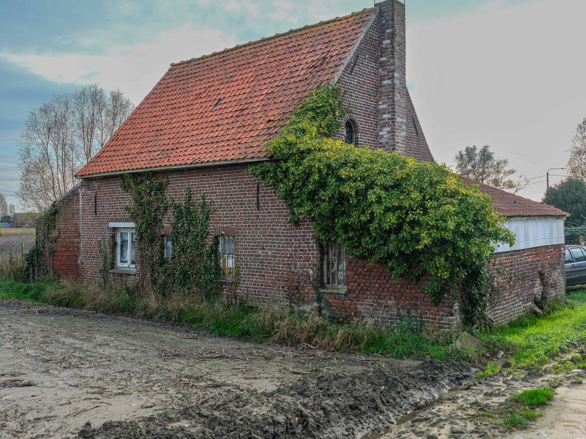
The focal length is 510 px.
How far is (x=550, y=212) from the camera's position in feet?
47.2

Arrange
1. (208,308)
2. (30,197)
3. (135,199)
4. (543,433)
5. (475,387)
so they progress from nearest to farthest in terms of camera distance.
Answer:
(543,433) < (475,387) < (208,308) < (135,199) < (30,197)

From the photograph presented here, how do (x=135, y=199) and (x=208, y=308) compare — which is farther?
(x=135, y=199)

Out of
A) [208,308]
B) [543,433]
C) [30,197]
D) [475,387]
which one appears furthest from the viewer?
[30,197]

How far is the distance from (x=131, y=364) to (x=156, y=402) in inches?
83.0

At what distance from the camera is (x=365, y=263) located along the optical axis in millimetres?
10350

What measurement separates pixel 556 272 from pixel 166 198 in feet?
36.9

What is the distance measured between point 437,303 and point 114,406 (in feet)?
19.2

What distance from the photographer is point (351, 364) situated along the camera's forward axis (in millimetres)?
8532

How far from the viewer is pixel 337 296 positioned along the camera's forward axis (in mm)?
10746

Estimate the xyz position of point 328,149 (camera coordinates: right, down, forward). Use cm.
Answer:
(74, -144, 1053)

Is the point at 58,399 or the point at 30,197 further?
the point at 30,197

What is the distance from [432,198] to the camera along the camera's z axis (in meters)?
9.14

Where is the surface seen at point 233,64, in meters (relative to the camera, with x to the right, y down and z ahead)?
(-1.97, -5.14, 16.79)

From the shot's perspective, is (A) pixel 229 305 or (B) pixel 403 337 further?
(A) pixel 229 305

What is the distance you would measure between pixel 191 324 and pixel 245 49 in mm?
9678

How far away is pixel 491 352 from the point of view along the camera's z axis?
365 inches

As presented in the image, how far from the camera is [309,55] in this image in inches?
555

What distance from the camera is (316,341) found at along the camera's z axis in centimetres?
968

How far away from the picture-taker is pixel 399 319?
9.90 m

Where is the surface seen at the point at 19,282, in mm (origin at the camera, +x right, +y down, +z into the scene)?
(-9543, 2196, 17835)

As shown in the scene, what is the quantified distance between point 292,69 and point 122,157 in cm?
597

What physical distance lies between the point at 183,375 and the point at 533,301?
9.40m
